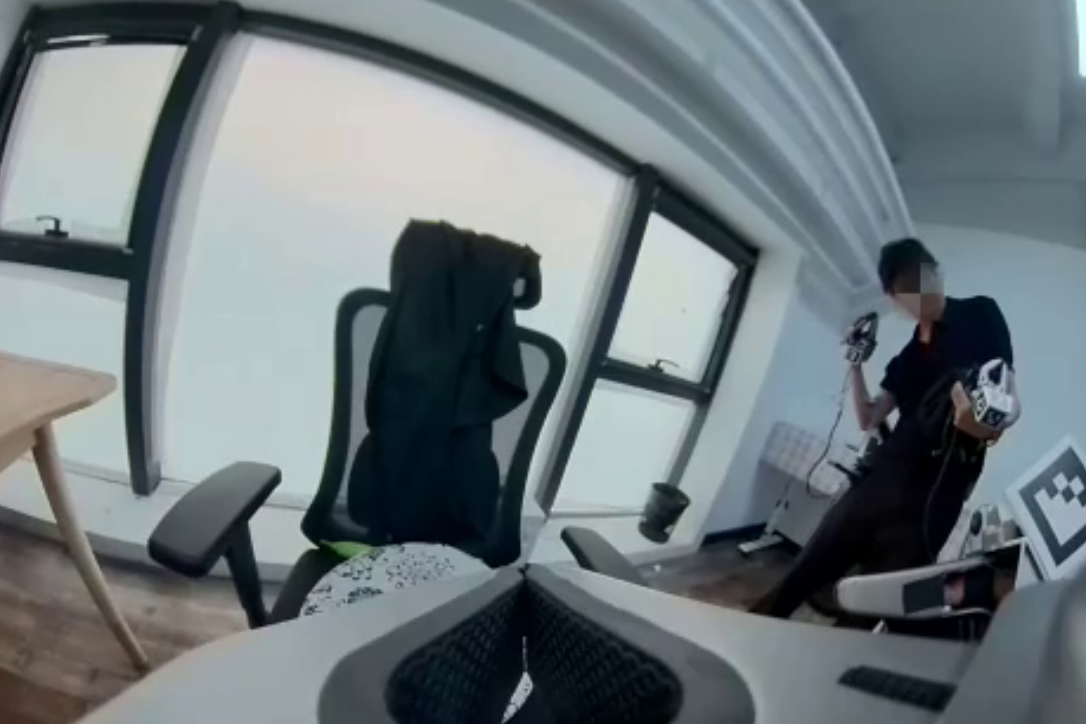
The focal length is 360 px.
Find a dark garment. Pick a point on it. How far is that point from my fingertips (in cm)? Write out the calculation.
Where the fingertips would meet: at (533, 554), depth ≈ 11.0 cm
Dark garment: at (443, 372), depth ≈ 72.8 cm
Ahead = object depth − fingertip depth = 72.8 − 11.0 = 61.8 cm
Right of the fingertips ≈ -14.2 cm
Down from the fingertips ≈ -8.9 cm
Straight-line distance = √(ahead² + right² + down²) = √(61.8² + (-14.2)² + (-8.9)²) = 64.0 cm
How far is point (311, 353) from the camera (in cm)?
114.0
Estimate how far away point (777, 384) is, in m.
1.71
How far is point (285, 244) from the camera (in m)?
1.01
